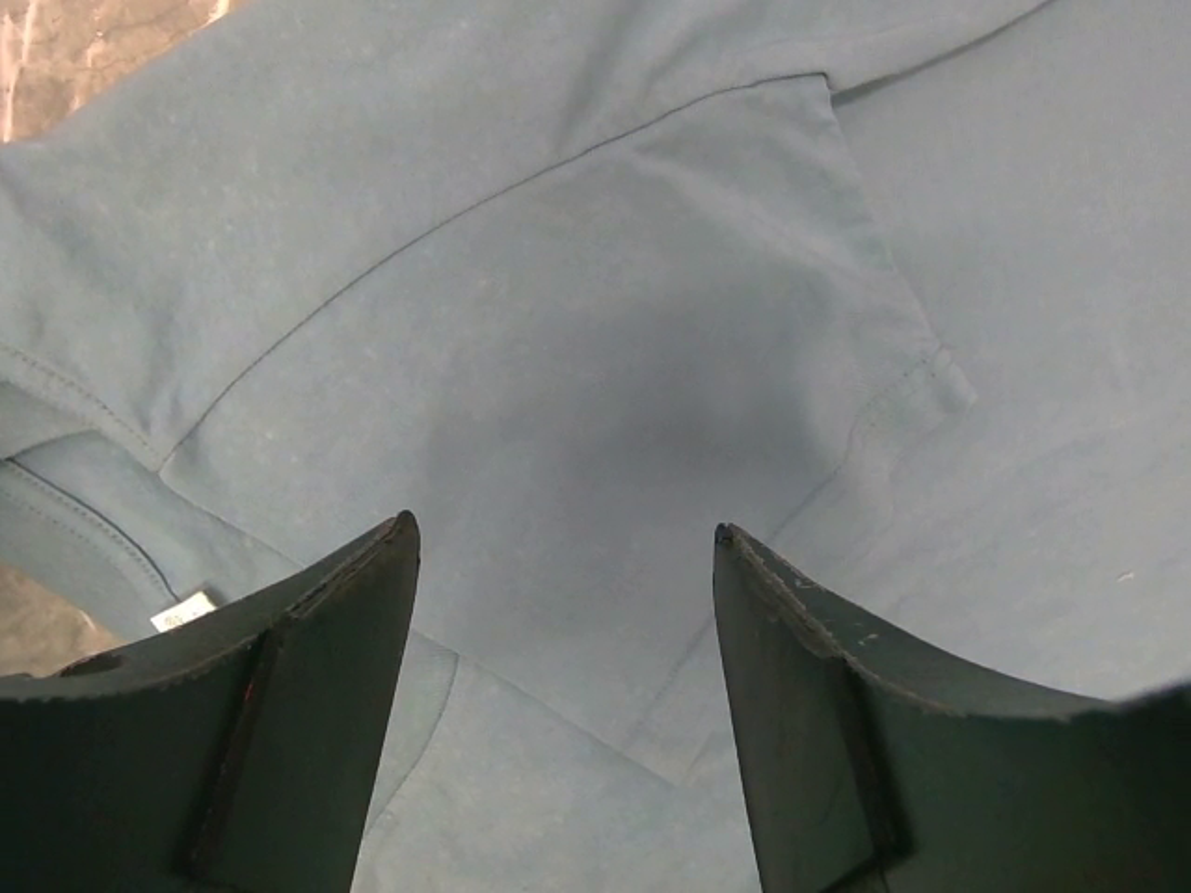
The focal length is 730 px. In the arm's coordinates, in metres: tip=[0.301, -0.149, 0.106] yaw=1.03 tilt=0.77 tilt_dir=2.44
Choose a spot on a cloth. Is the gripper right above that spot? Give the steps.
Cloth: at (561, 317)
Spot straight below the gripper: (535, 469)
Gap right in the image: about 0.008 m
Gap up in the image: about 0.049 m
Image right, in the arm's axes = (cos(yaw), sin(yaw)) = (cos(1.03), sin(1.03)) = (0.515, 0.857)
Image up, in the arm's axes = (-sin(yaw), cos(yaw)) = (-0.857, 0.515)
Move = gap right * image right + gap up * image up = 0.008 * (0.515, 0.857) + 0.049 * (-0.857, 0.515) = (-0.038, 0.032) m
New position = tip + move = (0.301, -0.149) + (-0.038, 0.032) = (0.263, -0.117) m
Distance to move = sqrt((-0.038)^2 + 0.032^2) = 0.050 m
Lined up (within 0.02 m)? 0.050 >= 0.02, so no
